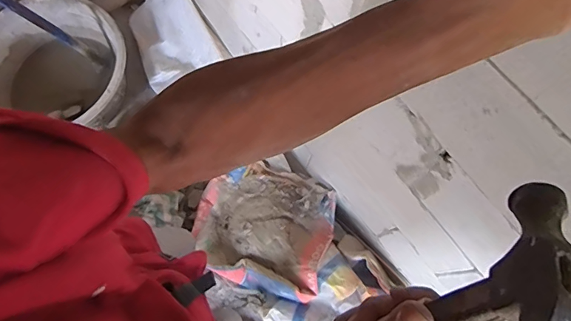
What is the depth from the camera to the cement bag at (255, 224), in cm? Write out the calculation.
Edges: (197, 209), (329, 246)
Physical span across the view ≈ 41.7 cm
Span in the image = √((329 - 197)² + (246 - 209)²) = 137 px
Focal length ≈ 430 px
Distance = focal length × physical span / span in the image = 430 × 41.7 / 137 = 130.9 cm
